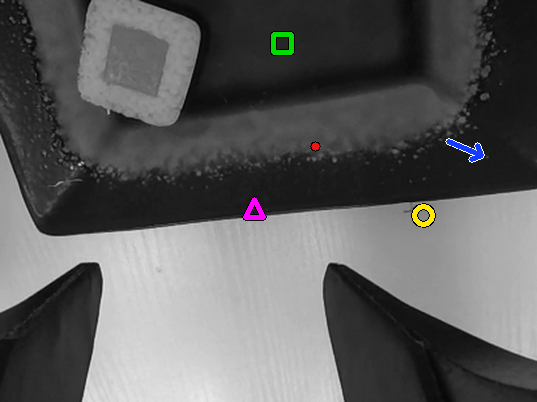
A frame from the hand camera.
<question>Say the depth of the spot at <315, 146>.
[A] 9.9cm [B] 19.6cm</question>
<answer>[B]</answer>
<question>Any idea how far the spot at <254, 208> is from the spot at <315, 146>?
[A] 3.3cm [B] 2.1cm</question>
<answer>[A]</answer>
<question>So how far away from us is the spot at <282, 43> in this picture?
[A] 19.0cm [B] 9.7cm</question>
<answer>[A]</answer>
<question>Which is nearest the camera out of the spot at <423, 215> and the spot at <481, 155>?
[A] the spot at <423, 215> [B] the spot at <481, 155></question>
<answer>[B]</answer>
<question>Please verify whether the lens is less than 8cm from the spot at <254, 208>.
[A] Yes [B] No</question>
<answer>[B]</answer>
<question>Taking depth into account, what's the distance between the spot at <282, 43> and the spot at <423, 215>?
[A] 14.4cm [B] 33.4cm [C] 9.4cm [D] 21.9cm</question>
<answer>[C]</answer>
